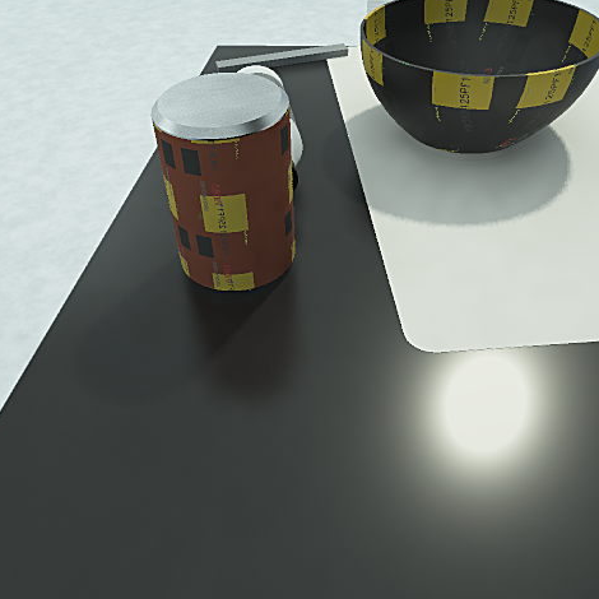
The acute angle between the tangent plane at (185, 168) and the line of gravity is 0°.
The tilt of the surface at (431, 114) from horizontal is 67°.
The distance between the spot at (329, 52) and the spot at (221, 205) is 371mm.
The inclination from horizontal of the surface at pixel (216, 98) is 0°.
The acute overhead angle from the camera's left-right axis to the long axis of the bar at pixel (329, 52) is 15°.
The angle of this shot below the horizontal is 43°.
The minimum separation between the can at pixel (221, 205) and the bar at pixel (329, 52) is 259mm.
